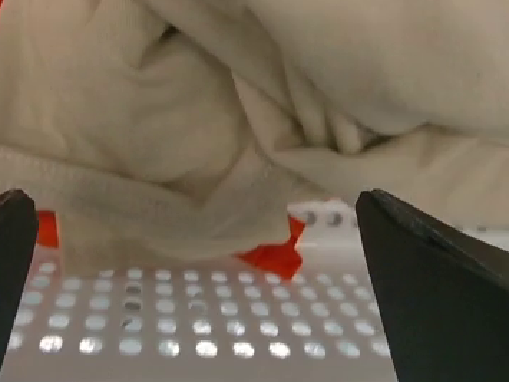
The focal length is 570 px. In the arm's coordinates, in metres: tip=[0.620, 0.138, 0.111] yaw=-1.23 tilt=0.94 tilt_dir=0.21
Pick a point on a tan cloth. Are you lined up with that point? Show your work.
Tan cloth: at (425, 35)
Where the gripper would land if lowered vertically: (179, 195)
Gap right in the picture ≈ 0.049 m
Gap up in the picture ≈ 0.040 m
Picture right, in the arm's axes = (cos(yaw), sin(yaw)) = (cos(-1.23), sin(-1.23)) = (0.334, -0.942)
Picture up, in the arm's axes = (-sin(yaw), cos(yaw)) = (0.942, 0.334)
Move = gap right × picture right + gap up × picture up = 0.049 × (0.334, -0.942) + 0.040 × (0.942, 0.334) = (0.054, -0.033) m
New position = tip + move = (0.620, 0.138) + (0.054, -0.033) = (0.674, 0.105) m
Distance to move = √(0.054² + (-0.033)²) = 0.063 m
Lined up (within 0.02 m)? 0.063 ≥ 0.02, so no
